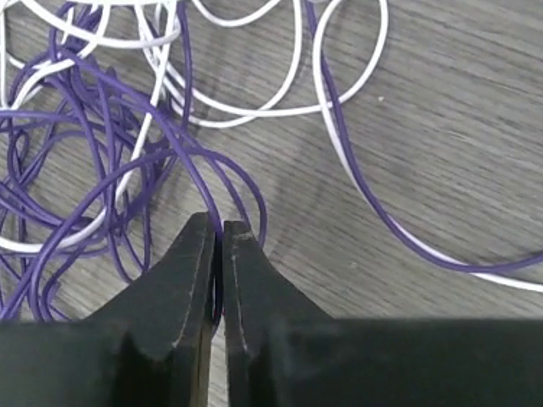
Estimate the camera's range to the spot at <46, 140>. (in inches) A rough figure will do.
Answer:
8 in
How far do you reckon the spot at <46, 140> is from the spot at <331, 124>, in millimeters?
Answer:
99 mm
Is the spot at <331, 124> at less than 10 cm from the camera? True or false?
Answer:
false
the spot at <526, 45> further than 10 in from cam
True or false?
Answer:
false
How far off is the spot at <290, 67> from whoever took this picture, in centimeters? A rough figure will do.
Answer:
17 cm
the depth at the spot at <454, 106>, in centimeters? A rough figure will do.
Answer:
16 cm
